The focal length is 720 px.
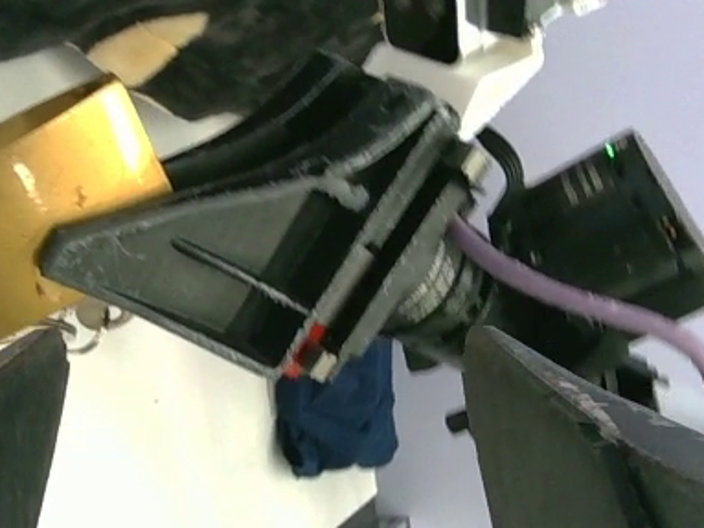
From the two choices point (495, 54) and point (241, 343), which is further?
point (495, 54)

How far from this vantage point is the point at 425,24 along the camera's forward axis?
25.0cm

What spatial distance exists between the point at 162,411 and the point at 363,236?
0.262 meters

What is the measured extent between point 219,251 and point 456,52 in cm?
10.7

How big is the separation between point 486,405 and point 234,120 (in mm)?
473

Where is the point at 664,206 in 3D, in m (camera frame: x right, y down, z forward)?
(0.108, -0.020, 0.261)

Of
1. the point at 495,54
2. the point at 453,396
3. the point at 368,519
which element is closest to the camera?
the point at 495,54

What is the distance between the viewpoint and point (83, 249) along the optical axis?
7.25 inches

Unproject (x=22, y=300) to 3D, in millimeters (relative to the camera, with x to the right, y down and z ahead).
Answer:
(-90, 10, 187)

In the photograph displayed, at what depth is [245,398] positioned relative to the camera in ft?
1.738

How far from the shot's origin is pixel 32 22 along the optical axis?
0.306 meters

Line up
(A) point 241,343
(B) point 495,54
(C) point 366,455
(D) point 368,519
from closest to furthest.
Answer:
(A) point 241,343 → (B) point 495,54 → (C) point 366,455 → (D) point 368,519

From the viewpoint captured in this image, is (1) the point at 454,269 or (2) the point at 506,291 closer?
(1) the point at 454,269

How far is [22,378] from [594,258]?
0.210 metres

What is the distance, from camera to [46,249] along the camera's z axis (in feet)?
0.597

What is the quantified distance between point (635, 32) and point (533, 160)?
0.159 metres

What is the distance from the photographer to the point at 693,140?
0.731 meters

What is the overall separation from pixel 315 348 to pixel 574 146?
23.93 inches

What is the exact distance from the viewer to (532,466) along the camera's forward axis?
11.4 centimetres

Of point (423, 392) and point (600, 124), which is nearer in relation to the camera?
point (600, 124)

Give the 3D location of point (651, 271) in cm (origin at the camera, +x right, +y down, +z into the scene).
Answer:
(10.6, 0.2, 26.8)

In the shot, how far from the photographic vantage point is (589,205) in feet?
0.887

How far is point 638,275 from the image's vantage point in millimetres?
269
